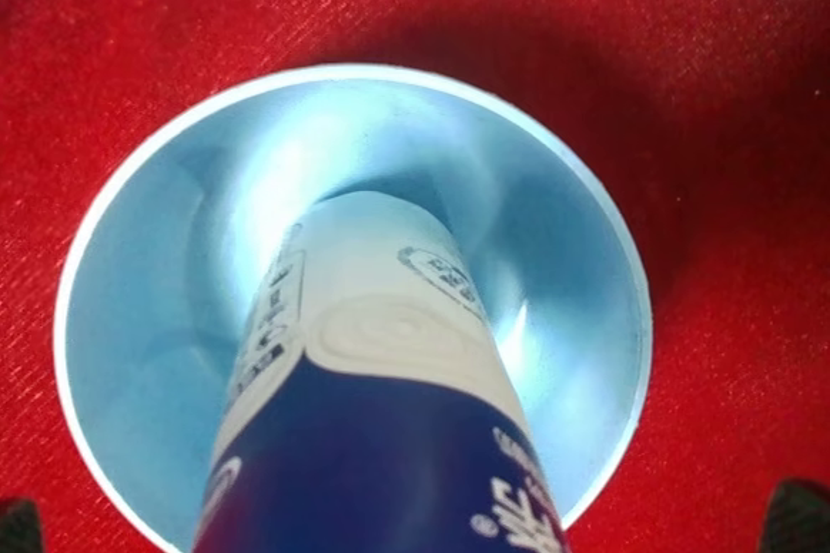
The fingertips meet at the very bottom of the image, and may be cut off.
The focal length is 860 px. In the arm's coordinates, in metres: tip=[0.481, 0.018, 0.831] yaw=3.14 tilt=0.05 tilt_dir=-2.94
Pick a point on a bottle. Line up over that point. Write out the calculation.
Bottle: at (381, 533)
Where the gripper would land: (371, 291)
Offset right in the image ≈ -0.005 m
Offset up in the image ≈ 0.023 m (measured parallel to the ground, though from here the point appears below the landing spot)
Image right, in the arm's axes = (cos(yaw), sin(yaw)) = (cos(3.14), sin(3.14)) = (-1.000, 0.002)
Image up, in the arm's axes = (-sin(yaw), cos(yaw)) = (-0.002, -1.000)
Move = offset right × image right + offset up × image up = -0.005 × (-1.000, 0.002) + 0.023 × (-0.002, -1.000) = (0.005, -0.023) m
Target = tip + move = (0.481, 0.018) + (0.005, -0.023) = (0.486, -0.005) m
Length of the move = √(0.005² + (-0.023)²) = 0.024 m
Lined up to begin with (within 0.02 m)? 0.024 ≥ 0.02, so no
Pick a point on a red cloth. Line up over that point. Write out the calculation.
Red cloth: at (689, 93)
Where the gripper would land: (371, 291)
Offset right in the image ≈ 0.076 m
Offset up in the image ≈ 0.048 m
Image right, in the arm's axes = (cos(yaw), sin(yaw)) = (cos(3.14), sin(3.14)) = (-1.000, 0.002)
Image up, in the arm's axes = (-sin(yaw), cos(yaw)) = (-0.002, -1.000)
Move = offset right × image right + offset up × image up = 0.076 × (-1.000, 0.002) + 0.048 × (-0.002, -1.000) = (-0.076, -0.048) m
Target = tip + move = (0.481, 0.018) + (-0.076, -0.048) = (0.405, -0.030) m
Length of the move = √((-0.076)² + (-0.048)²) = 0.090 m
Lined up to begin with (within 0.02 m)? 0.090 ≥ 0.02, so no
